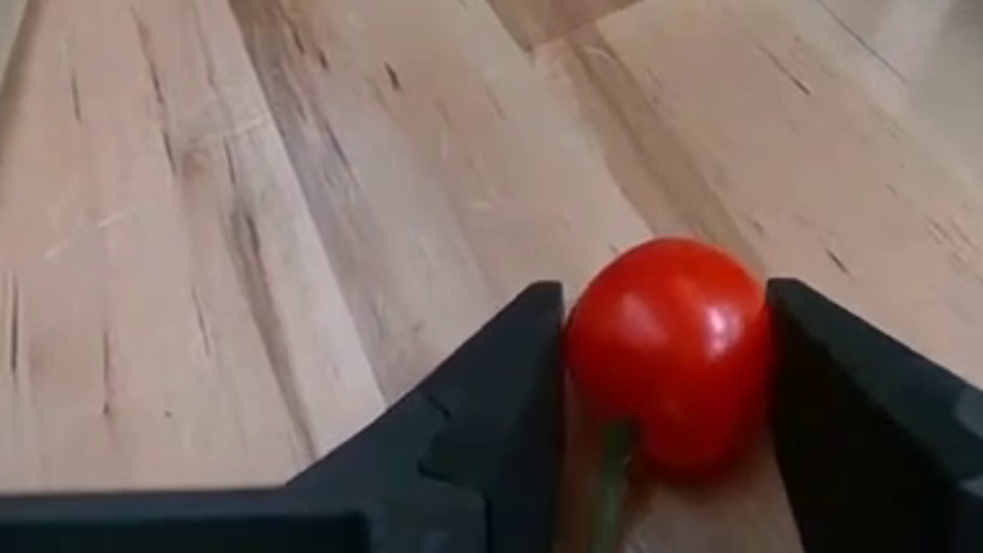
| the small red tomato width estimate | 2.6 cm. |
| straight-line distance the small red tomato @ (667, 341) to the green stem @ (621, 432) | 1.3 cm. |
